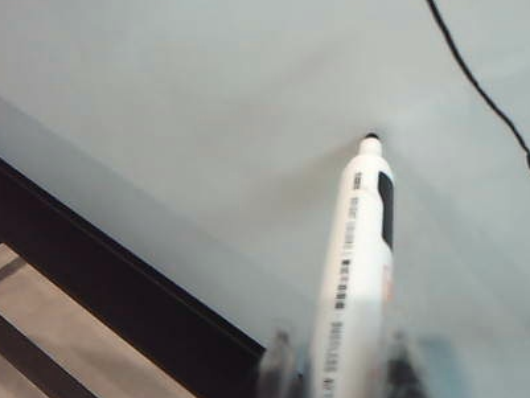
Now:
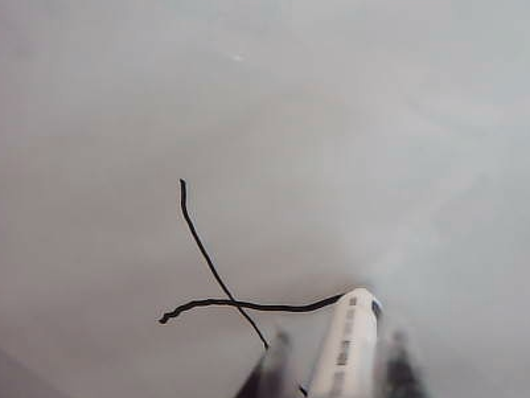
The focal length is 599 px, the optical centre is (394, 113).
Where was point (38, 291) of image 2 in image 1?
[219, 113]
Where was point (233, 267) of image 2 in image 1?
[486, 39]
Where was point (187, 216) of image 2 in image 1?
out of view
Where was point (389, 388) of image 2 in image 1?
on the gripper
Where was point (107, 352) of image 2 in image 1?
[304, 182]
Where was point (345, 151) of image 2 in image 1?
out of view
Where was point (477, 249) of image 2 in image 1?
out of view
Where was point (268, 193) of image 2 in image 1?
out of view
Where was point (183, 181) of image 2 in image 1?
out of view
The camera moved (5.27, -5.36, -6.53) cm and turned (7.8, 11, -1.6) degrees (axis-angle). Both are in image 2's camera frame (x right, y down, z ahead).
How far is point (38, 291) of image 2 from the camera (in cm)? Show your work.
Same point in image 1: (219, 113)
Lens distortion: small
With the camera's turn undone = (219, 113) rotated by (-7.8, -11, 1.6) degrees = (81, 192)
Shift in y = 192 - 291 = -99 px
Pixels from centre = 192 - 113 = 79 px
Depth = (focal length * move down - pixels from centre * move ahead) / shift = (599 * (-5.36) - 79 * (-6.53)) / (-99) = (-3210.64 - (-515.87)) / (-99) = -2694.77 / (-99) = 27.2 cm
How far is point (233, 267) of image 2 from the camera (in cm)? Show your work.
Same point in image 1: (486, 39)
Lens distortion: small
With the camera's turn undone = (486, 39) rotated by (-7.8, -11, 1.6) degrees = (371, 122)
Shift in y = 122 - 267 = -145 px
Pixels from centre = 122 - 113 = 9 px
Depth = (focal length * move down - pixels from centre * move ahead) / shift = (599 * (-5.36) - 9 * (-6.53)) / (-145) = (-3210.64 - (-58.77)) / (-145) = -3151.87 / (-145) = 21.7 cm
